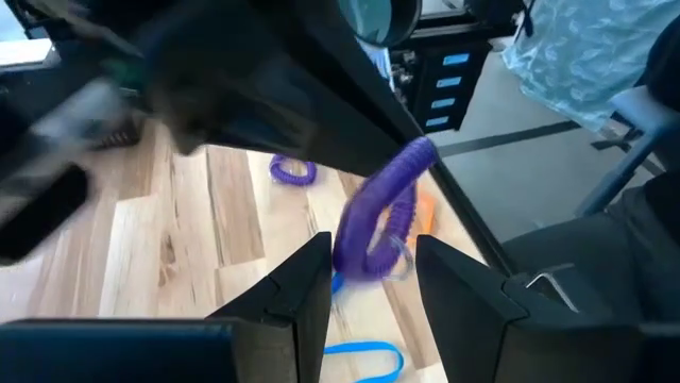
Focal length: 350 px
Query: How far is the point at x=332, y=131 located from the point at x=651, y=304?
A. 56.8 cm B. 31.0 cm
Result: A.
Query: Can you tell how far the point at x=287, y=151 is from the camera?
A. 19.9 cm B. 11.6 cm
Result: B.
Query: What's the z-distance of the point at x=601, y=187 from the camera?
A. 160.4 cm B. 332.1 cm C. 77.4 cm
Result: C.
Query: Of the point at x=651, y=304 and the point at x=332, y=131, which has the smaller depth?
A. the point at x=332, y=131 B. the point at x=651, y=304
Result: A.
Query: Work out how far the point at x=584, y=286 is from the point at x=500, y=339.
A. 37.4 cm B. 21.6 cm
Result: B.
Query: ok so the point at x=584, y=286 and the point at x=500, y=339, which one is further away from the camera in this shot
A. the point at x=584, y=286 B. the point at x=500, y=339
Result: A.
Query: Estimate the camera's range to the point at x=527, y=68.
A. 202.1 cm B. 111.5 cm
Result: A.
